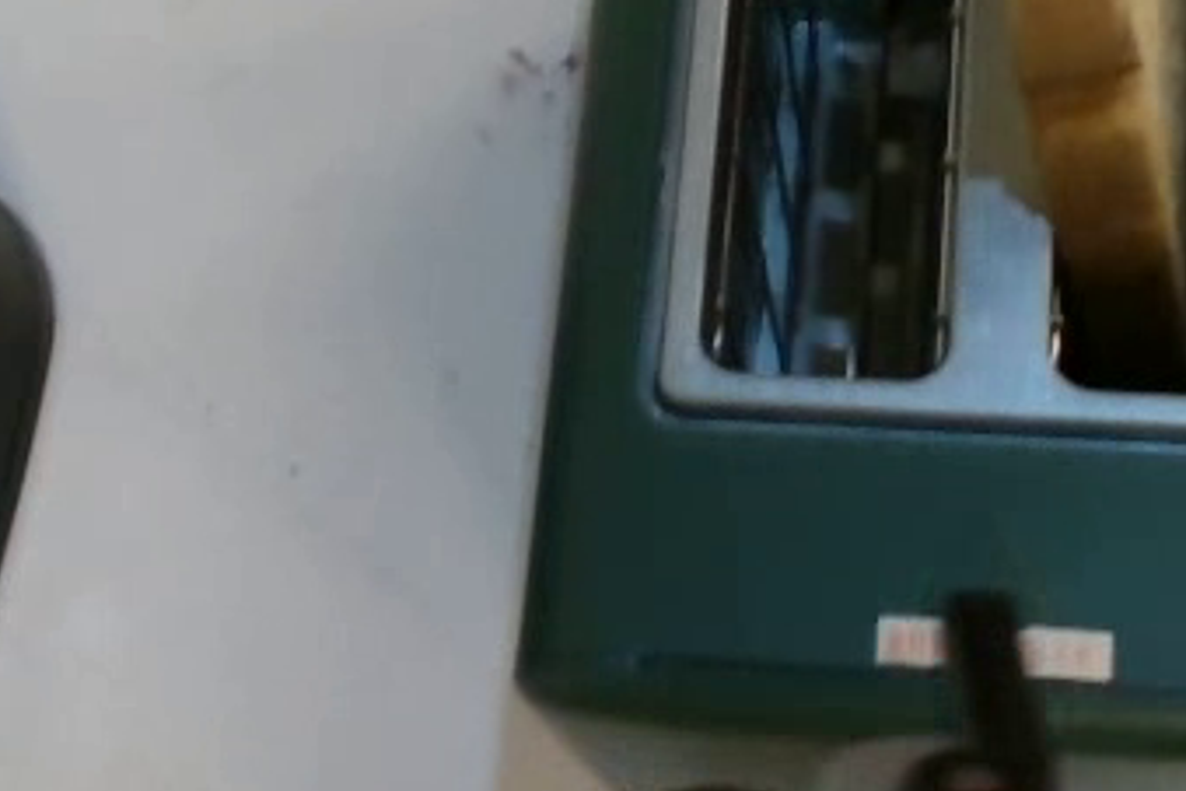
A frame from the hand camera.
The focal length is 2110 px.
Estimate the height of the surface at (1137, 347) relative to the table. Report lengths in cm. 12.0 centimeters
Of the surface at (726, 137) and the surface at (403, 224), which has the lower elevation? the surface at (403, 224)
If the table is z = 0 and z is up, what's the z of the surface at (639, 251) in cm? 15.7 centimeters
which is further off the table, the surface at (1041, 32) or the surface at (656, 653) the surface at (1041, 32)
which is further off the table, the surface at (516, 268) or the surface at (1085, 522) the surface at (1085, 522)
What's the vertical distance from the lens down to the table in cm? 43.1 centimeters
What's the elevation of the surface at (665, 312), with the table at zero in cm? 15.7 centimeters
